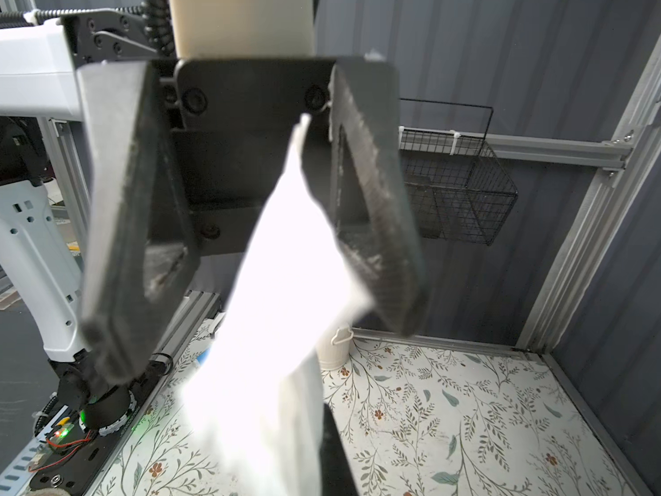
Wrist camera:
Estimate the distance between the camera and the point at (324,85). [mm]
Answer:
~96 mm.
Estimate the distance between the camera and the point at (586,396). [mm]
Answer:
~563 mm.
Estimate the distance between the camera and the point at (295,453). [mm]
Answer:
~70 mm.
